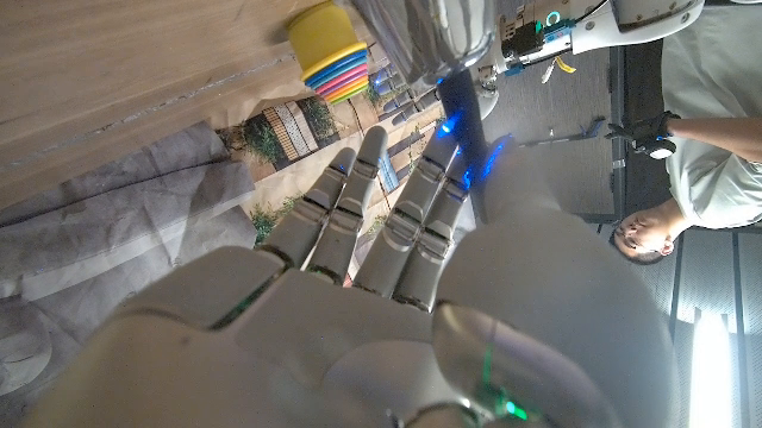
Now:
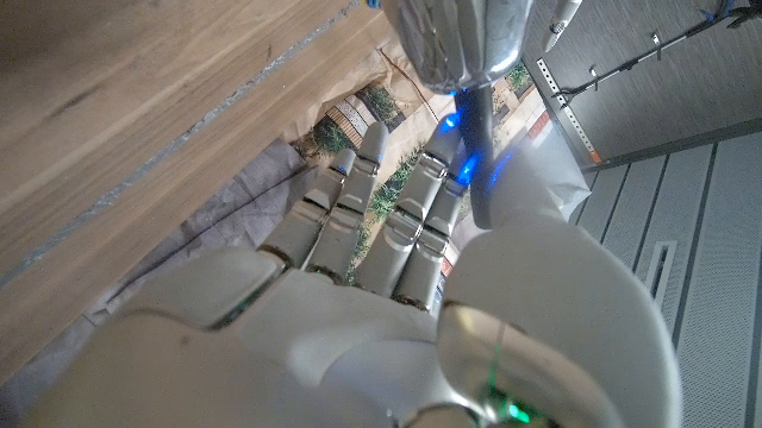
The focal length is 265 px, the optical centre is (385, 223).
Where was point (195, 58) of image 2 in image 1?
[130, 92]
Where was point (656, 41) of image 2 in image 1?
[551, 134]
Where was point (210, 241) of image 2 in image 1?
[96, 208]
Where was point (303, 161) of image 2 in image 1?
[226, 151]
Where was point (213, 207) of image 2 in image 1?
[109, 173]
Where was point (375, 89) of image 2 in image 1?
[317, 104]
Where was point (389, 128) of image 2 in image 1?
[322, 144]
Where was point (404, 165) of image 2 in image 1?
hidden
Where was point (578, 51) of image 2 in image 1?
[502, 118]
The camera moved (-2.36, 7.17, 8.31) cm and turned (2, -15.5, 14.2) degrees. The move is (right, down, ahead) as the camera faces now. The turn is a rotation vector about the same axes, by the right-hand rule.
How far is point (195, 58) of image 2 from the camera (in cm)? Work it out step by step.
In image 1: (130, 92)
Lens distortion: small, but non-square pixels can throw off triangulation
Depth by eye ≈ 20.7 cm
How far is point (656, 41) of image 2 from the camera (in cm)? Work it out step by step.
In image 1: (551, 134)
Lens distortion: small, but non-square pixels can throw off triangulation
Depth by eye ≈ 143.1 cm
